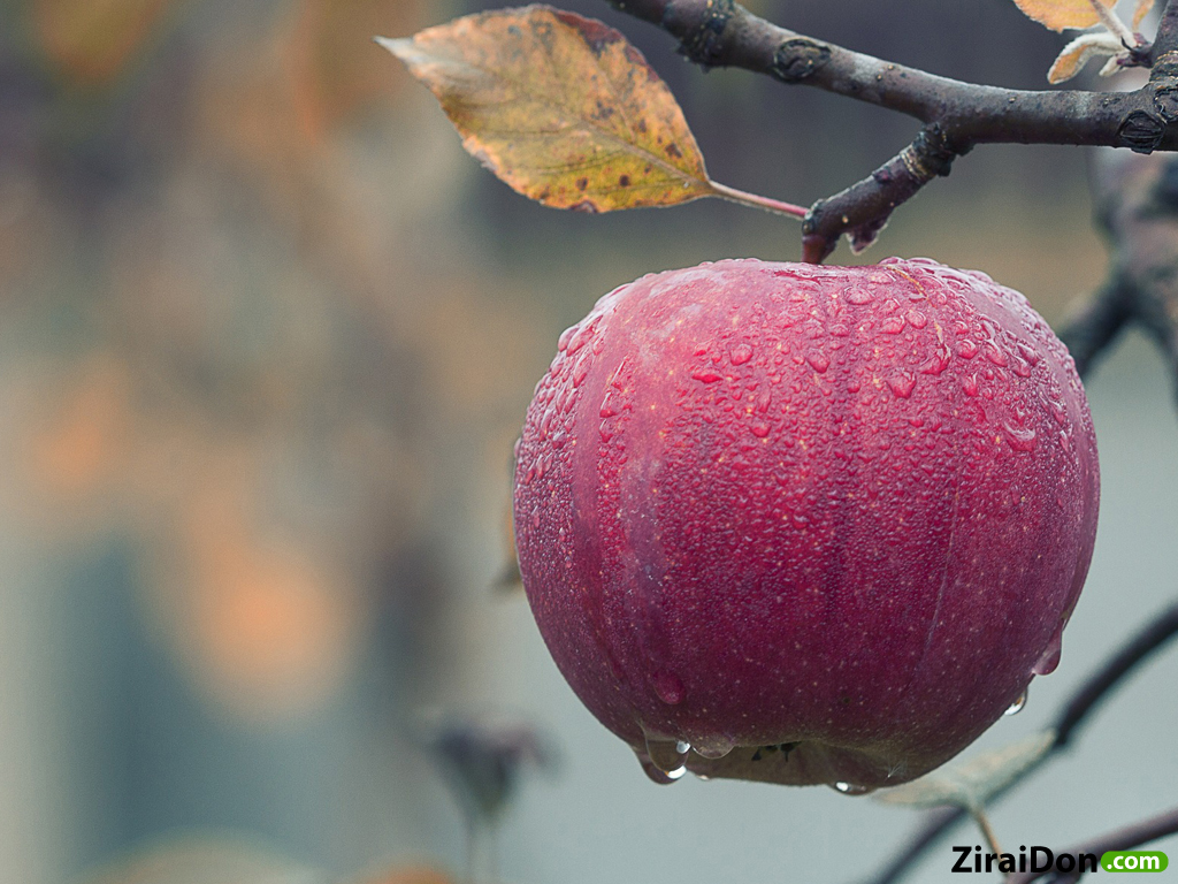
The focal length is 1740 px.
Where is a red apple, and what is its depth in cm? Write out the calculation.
Pixel: (806, 512)
Opposite edges: (520, 559), (1094, 465)
Size in pixels = √((1094 - 520)² + (559 - 465)²) = 582 px
True size ≈ 8.0 cm
Distance = focal length · true size / size in pixels = 1740 · 8.0 / 582 = 23.9 cm
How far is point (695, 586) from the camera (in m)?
0.236
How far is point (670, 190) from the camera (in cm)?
25.7
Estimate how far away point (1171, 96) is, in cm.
21.0
